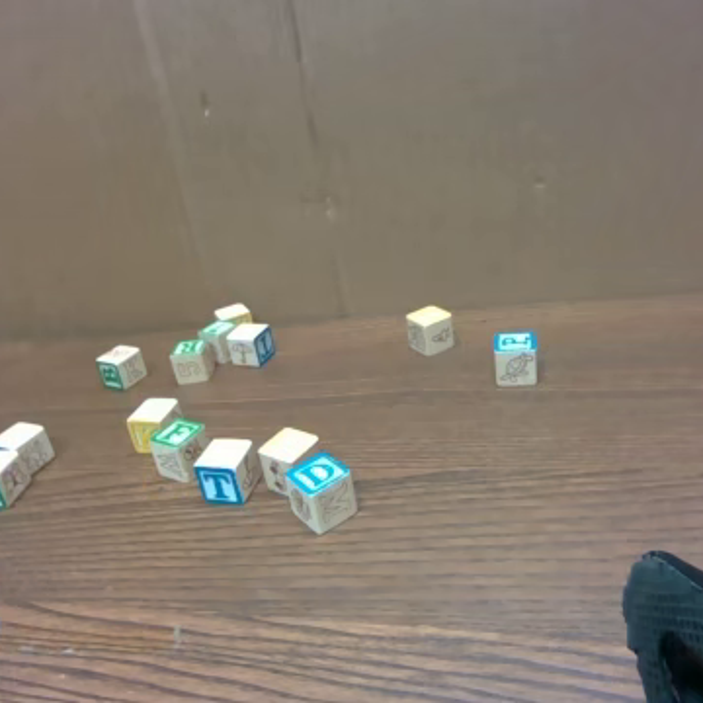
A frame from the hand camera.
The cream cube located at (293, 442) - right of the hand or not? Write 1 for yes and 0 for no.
0

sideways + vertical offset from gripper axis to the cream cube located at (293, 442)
You'd move 2.1 centimetres to the left and 15.3 centimetres down.

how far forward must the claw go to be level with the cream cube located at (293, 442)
27.4 centimetres in the pointing direction.

